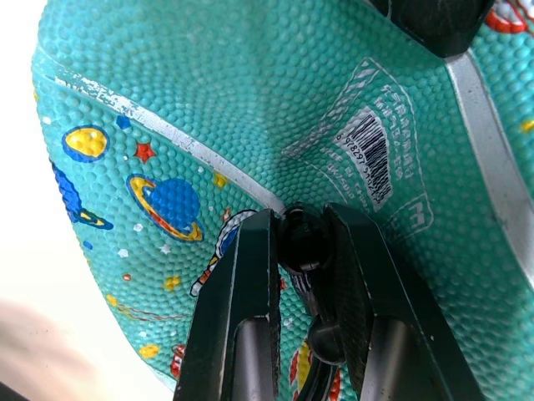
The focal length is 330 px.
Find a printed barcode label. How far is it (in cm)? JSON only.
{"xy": [366, 158], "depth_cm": 8.6}
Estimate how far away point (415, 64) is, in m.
0.067
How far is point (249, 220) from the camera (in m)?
0.084
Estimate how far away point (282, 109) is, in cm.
8.3
